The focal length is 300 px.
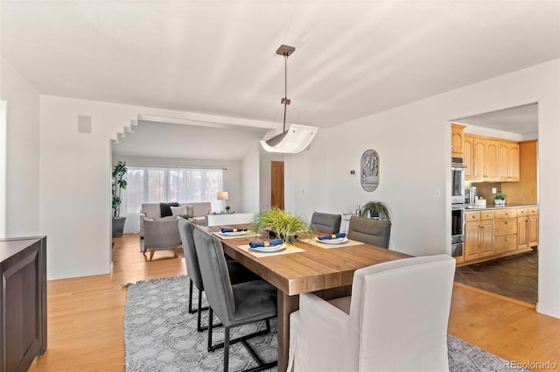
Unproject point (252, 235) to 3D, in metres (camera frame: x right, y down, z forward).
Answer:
(-0.24, 0.44, 2.65)

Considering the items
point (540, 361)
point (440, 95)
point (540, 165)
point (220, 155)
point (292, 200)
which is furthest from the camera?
point (220, 155)

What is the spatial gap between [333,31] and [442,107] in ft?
7.41

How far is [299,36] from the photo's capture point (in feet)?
7.75

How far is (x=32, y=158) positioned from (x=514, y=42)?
513 cm

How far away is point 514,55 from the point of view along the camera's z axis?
2.72 meters

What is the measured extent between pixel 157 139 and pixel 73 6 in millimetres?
5699

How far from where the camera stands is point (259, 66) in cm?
297

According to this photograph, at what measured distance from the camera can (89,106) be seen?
408 centimetres

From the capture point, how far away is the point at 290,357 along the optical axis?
1592mm

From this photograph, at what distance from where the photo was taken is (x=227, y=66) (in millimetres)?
2957

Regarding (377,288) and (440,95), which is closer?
(377,288)

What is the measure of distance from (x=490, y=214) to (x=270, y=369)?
4.30 m

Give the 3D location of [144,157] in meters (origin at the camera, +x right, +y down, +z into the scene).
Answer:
(-3.74, -0.78, 8.26)

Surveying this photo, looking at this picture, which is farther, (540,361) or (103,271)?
(103,271)

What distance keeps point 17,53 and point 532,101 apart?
4888 mm

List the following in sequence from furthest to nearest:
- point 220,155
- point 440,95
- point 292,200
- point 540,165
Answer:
1. point 220,155
2. point 292,200
3. point 440,95
4. point 540,165

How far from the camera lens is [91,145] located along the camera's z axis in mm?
4117

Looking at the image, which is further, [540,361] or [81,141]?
[81,141]

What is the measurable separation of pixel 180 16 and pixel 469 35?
7.27 feet

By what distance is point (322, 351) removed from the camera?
1.40m

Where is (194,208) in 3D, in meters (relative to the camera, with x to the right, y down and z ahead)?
(-2.29, 0.61, 8.02)

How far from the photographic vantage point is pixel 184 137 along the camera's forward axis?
297 inches
